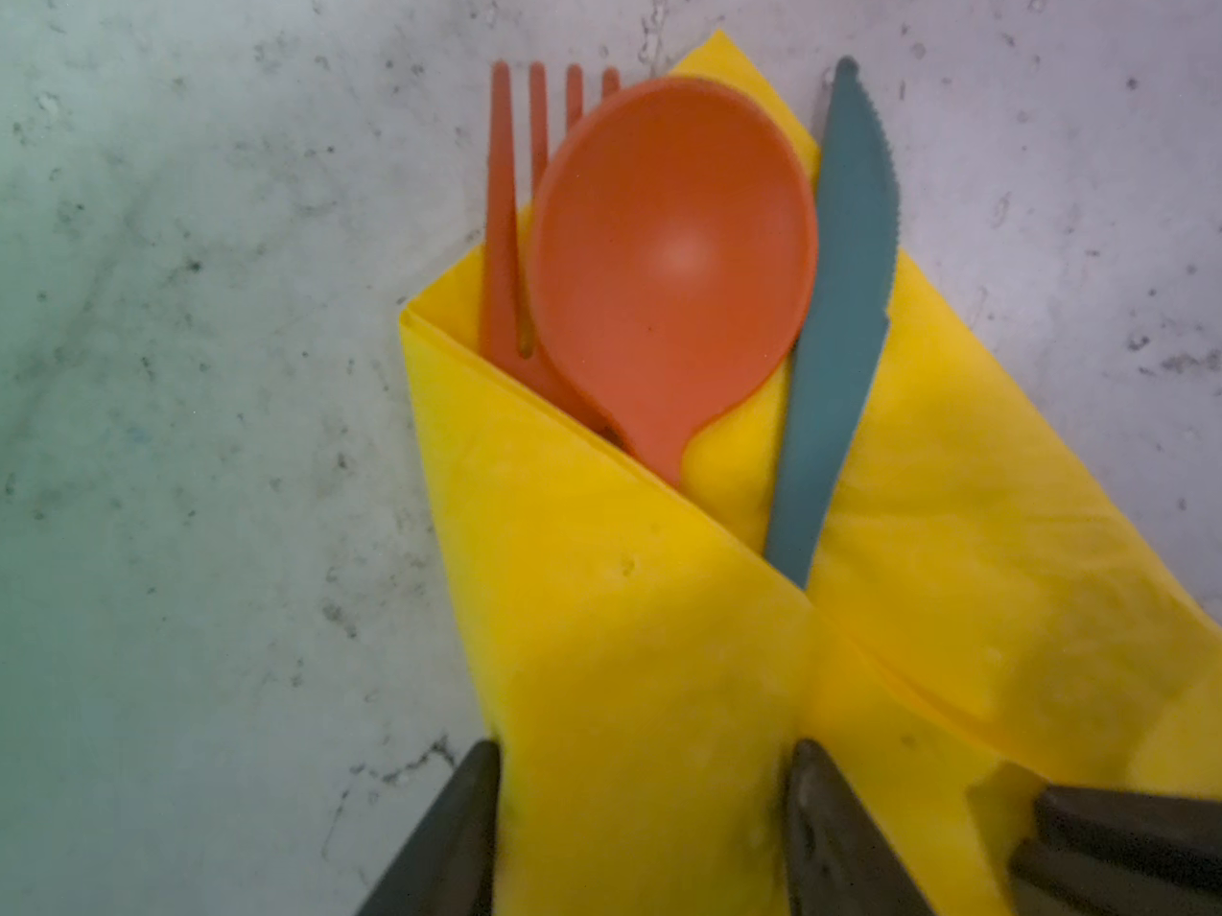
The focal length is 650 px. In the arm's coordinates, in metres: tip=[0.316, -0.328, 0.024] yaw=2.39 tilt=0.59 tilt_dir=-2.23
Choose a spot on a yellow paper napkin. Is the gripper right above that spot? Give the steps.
Yellow paper napkin: pixel (643, 644)
Going straight down, the gripper lands at: (644, 788)
Offset right in the picture ~ 0.000 m
Offset up in the picture ~ 0.021 m
Picture right, in the arm's axes = (cos(yaw), sin(yaw)) = (cos(2.39), sin(2.39)) = (-0.731, 0.683)
Picture up, in the arm's axes = (-sin(yaw), cos(yaw)) = (-0.683, -0.731)
Move = offset right * picture right + offset up * picture up = 0.000 * (-0.731, 0.683) + 0.021 * (-0.683, -0.731) = (-0.014, -0.015) m
Target = tip + move = (0.316, -0.328) + (-0.014, -0.015) = (0.302, -0.343) m
Distance to move = sqrt((-0.014)**2 + (-0.015)**2) = 0.021 m
Lined up (within 0.02 m)? 0.021 >= 0.02, so no
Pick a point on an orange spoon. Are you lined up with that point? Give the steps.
Orange spoon: pixel (671, 265)
Going straight down, the gripper lands at: (644, 788)
Offset right in the picture ~ 0.004 m
Offset up in the picture ~ 0.070 m
Picture right, in the arm's axes = (cos(yaw), sin(yaw)) = (cos(2.39), sin(2.39)) = (-0.731, 0.683)
Picture up, in the arm's axes = (-sin(yaw), cos(yaw)) = (-0.683, -0.731)
Move = offset right * picture right + offset up * picture up = 0.004 * (-0.731, 0.683) + 0.070 * (-0.683, -0.731) = (-0.051, -0.048) m
Target = tip + move = (0.316, -0.328) + (-0.051, -0.048) = (0.265, -0.376) m
Distance to move = sqrt((-0.051)**2 + (-0.048)**2) = 0.070 m
Lined up (within 0.02 m)? 0.070 >= 0.02, so no
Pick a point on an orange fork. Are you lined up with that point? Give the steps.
Orange fork: pixel (508, 176)
Going straight down, the gripper lands at: (644, 788)
Offset right in the picture ~ -0.023 m
Offset up in the picture ~ 0.087 m
Picture right, in the arm's axes = (cos(yaw), sin(yaw)) = (cos(2.39), sin(2.39)) = (-0.731, 0.683)
Picture up, in the arm's axes = (-sin(yaw), cos(yaw)) = (-0.683, -0.731)
Move = offset right * picture right + offset up * picture up = -0.023 * (-0.731, 0.683) + 0.087 * (-0.683, -0.731) = (-0.043, -0.079) m
Target = tip + move = (0.316, -0.328) + (-0.043, -0.079) = (0.273, -0.407) m
Distance to move = sqrt((-0.043)**2 + (-0.079)**2) = 0.090 m
Lined up (within 0.02 m)? 0.090 >= 0.02, so no
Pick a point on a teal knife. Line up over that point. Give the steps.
Teal knife: pixel (841, 295)
Going straight down, the gripper lands at: (644, 788)
Offset right in the picture ~ 0.030 m
Offset up in the picture ~ 0.068 m
Picture right, in the arm's axes = (cos(yaw), sin(yaw)) = (cos(2.39), sin(2.39)) = (-0.731, 0.683)
Picture up, in the arm's axes = (-sin(yaw), cos(yaw)) = (-0.683, -0.731)
Move = offset right * picture right + offset up * picture up = 0.030 * (-0.731, 0.683) + 0.068 * (-0.683, -0.731) = (-0.068, -0.029) m
Target = tip + move = (0.316, -0.328) + (-0.068, -0.029) = (0.248, -0.357) m
Distance to move = sqrt((-0.068)**2 + (-0.029)**2) = 0.074 m
Lined up before the move (within 0.02 m)? 0.074 >= 0.02, so no
